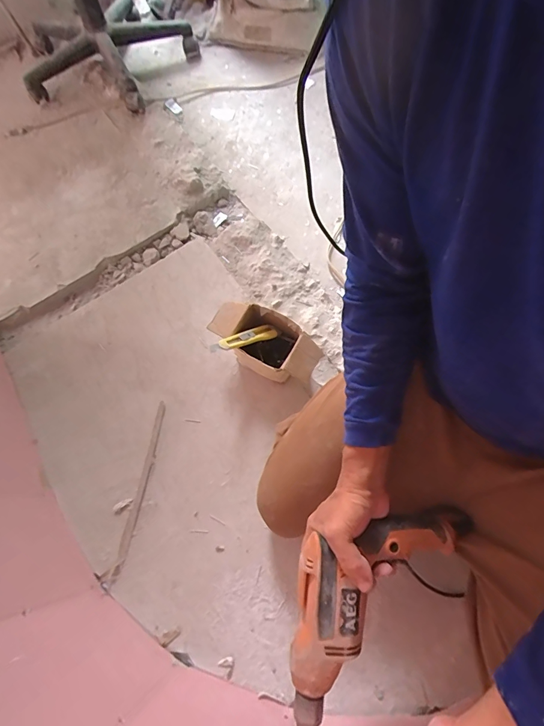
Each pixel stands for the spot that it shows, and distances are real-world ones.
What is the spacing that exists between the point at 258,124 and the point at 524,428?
113.5 centimetres

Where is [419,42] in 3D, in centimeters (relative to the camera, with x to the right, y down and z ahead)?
(7.6, -16.6, 19.9)

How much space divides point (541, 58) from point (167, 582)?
812 mm

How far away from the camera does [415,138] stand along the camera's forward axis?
0.238 meters

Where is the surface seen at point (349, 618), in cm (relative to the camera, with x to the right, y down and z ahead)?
(8.7, 28.6, 43.0)

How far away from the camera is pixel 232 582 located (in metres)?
0.689

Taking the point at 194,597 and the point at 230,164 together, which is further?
the point at 230,164

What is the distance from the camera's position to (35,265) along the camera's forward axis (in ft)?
3.343

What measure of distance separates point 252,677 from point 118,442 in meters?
0.483

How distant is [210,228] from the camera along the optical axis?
1035 millimetres

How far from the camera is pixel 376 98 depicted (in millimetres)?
233

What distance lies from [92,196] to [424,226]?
1.075m

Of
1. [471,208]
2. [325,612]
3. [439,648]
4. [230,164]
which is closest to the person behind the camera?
[471,208]

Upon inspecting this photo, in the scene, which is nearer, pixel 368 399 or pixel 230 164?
pixel 368 399

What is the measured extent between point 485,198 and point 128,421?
76.0 centimetres

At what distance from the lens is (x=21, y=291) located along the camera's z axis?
0.968 metres

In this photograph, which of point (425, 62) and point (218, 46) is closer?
point (425, 62)

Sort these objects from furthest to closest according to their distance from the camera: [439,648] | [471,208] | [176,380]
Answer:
1. [176,380]
2. [439,648]
3. [471,208]

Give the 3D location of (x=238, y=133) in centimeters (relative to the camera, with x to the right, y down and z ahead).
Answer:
(-10.0, -67.6, 113.3)

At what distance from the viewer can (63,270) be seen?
0.982 metres

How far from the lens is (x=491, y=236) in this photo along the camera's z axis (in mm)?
244

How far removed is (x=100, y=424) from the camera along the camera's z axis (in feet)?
2.667

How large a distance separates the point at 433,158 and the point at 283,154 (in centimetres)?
99.4
